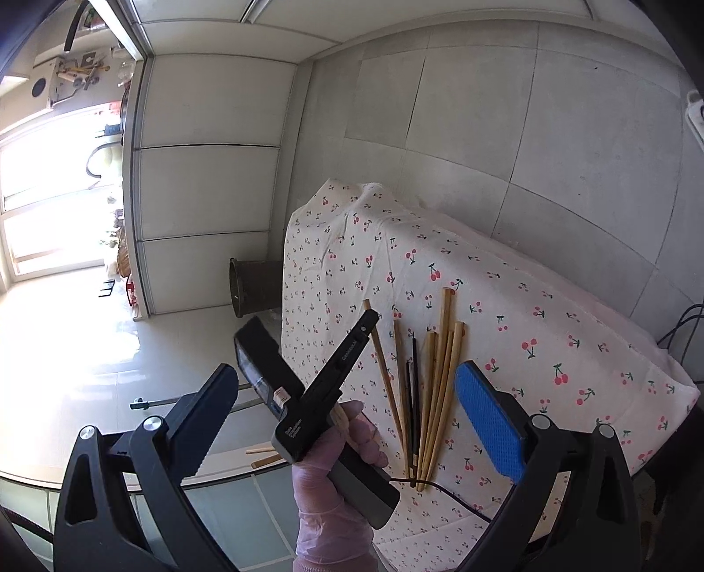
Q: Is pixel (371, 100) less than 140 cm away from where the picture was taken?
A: yep
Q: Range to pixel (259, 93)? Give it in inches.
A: 33.8 in, roughly.
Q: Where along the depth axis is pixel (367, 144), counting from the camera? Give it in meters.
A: 0.710 m from the camera.
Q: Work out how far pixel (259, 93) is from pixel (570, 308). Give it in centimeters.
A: The distance is about 120.6 cm.
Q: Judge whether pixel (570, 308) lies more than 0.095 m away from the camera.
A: yep
